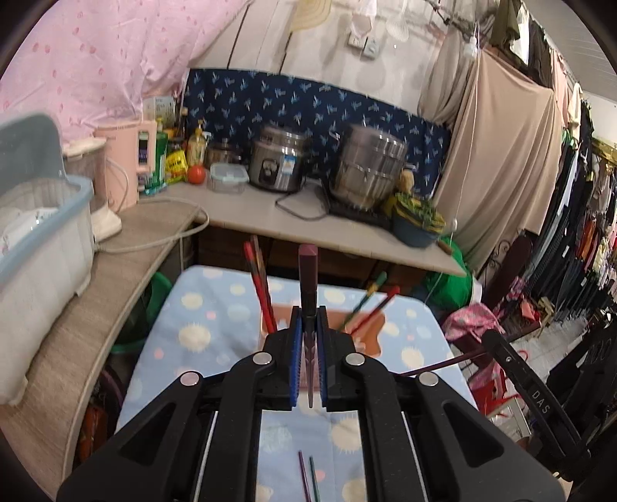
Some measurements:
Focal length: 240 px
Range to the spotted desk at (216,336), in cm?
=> The spotted desk at (216,336) sits 39.6 centimeters from the camera.
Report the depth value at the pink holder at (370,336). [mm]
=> The distance from the camera to the pink holder at (370,336) is 363 millimeters.
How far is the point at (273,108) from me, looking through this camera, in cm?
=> Measured from the camera, the point at (273,108) is 100.4 centimeters away.
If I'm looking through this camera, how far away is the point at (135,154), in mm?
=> The point at (135,154) has a depth from the camera of 489 millimeters.
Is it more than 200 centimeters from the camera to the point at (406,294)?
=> no
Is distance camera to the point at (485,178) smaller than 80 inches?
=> yes
